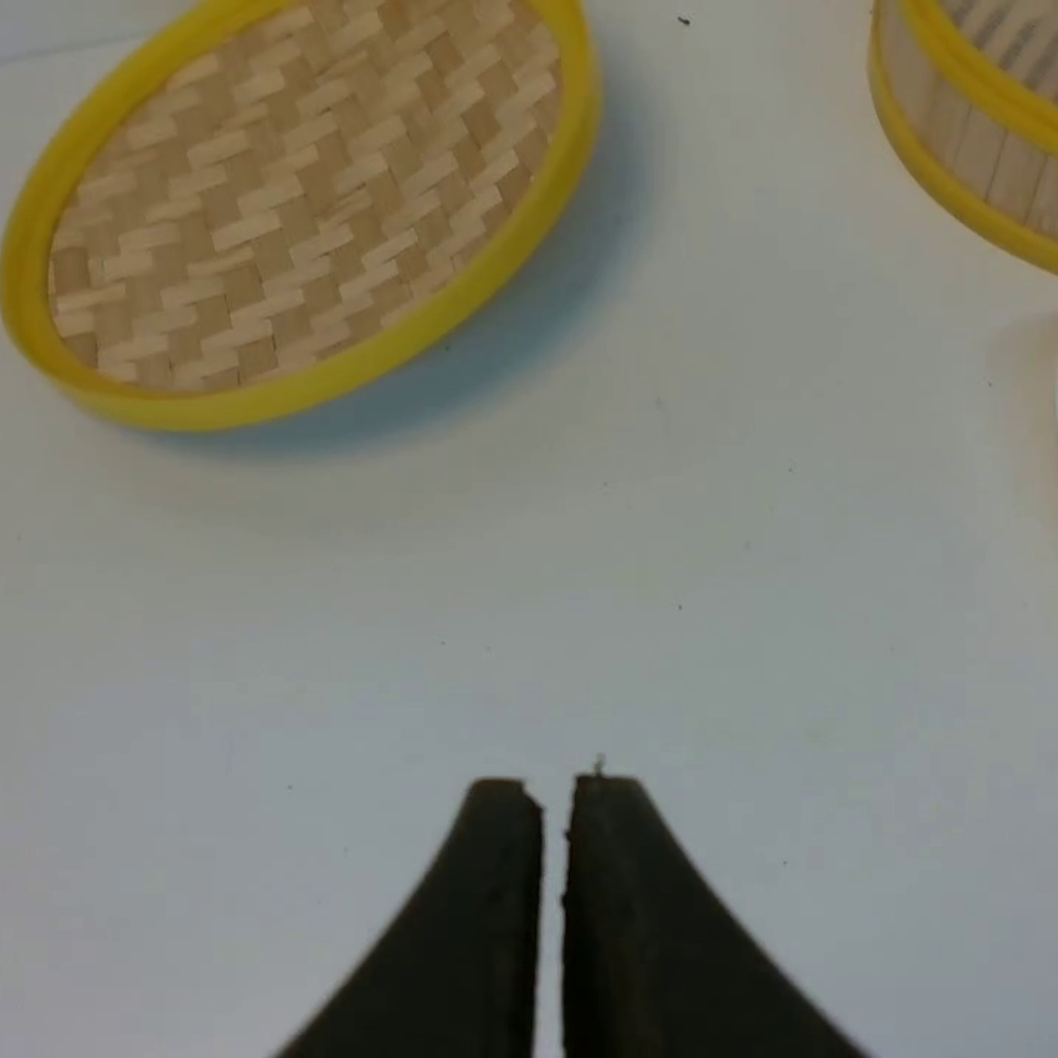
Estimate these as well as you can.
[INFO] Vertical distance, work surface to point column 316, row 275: 1.2 inches
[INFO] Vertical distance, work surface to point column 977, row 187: 0.9 inches
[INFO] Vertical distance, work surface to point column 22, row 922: 0.0 inches
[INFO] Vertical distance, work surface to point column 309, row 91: 0.7 inches
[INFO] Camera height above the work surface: 17.4 inches
